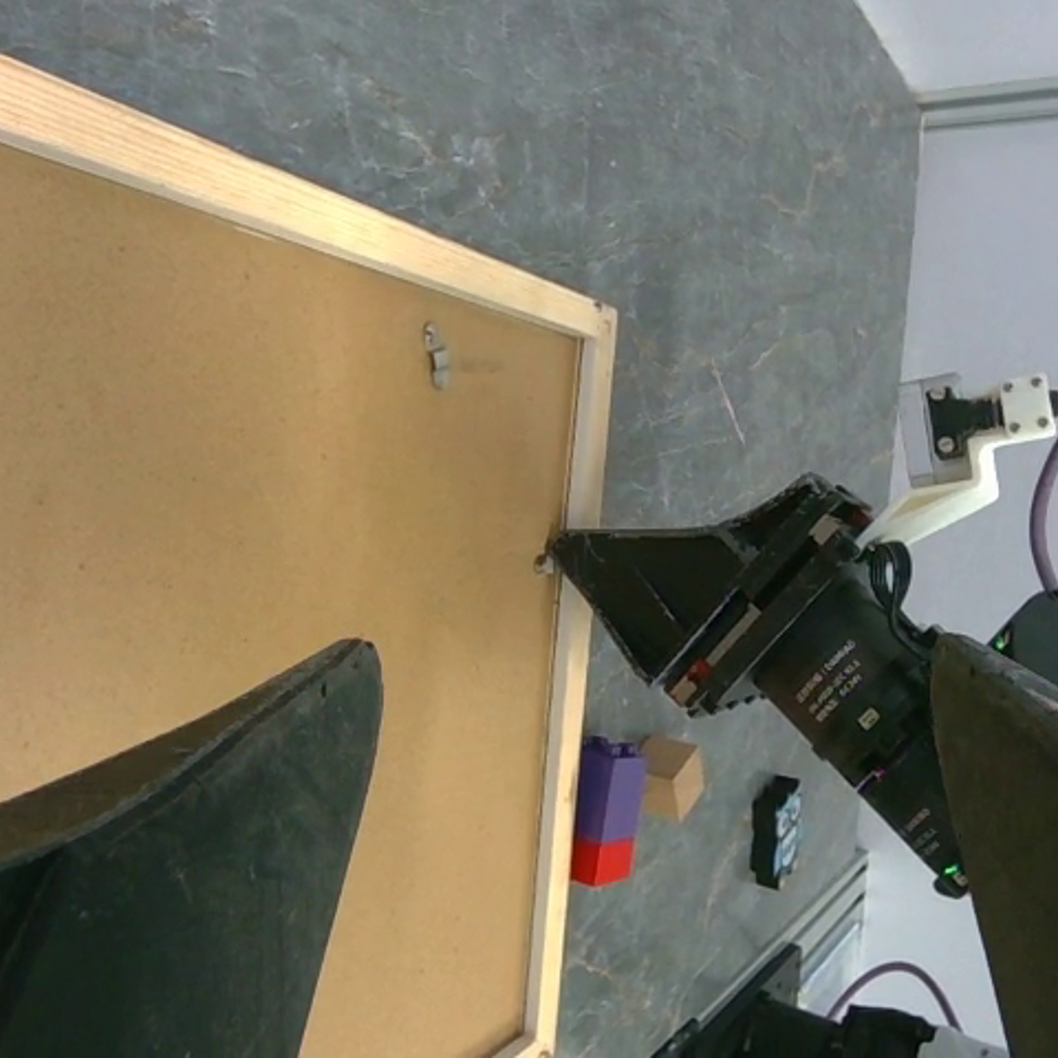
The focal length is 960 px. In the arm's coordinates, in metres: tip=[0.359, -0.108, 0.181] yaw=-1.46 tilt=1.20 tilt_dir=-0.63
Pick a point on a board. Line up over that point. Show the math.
Board: pixel (106, 472)
Going straight down, the gripper lands at: (63, 570)
Gap right in the picture ~ 0.012 m
Gap up in the picture ~ 0.023 m
Picture right, in the arm's axes = (cos(yaw), sin(yaw)) = (cos(-1.46), sin(-1.46)) = (0.111, -0.994)
Picture up, in the arm's axes = (-sin(yaw), cos(yaw)) = (0.994, 0.111)
Move = gap right * picture right + gap up * picture up = 0.012 * (0.111, -0.994) + 0.023 * (0.994, 0.111) = (0.024, -0.009) m
Goal = tip + move = (0.359, -0.108) + (0.024, -0.009) = (0.383, -0.117) m
Distance to move = sqrt(0.024**2 + (-0.009)**2) = 0.026 m
Lined up before the move (within 0.02 m)? 0.026 >= 0.02, so no
